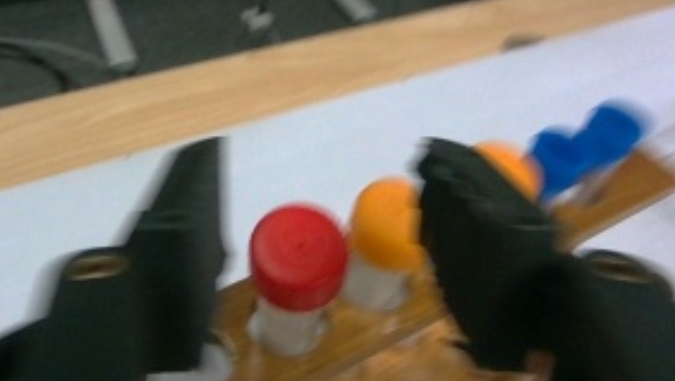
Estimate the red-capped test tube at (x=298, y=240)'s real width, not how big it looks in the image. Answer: 1.8 centimeters
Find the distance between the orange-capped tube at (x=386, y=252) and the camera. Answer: 12.3 centimeters
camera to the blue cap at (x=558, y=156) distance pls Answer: 14.7 centimeters
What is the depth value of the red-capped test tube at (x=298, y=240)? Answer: 10.9 centimeters
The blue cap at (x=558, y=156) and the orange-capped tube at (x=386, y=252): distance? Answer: 6.4 centimeters
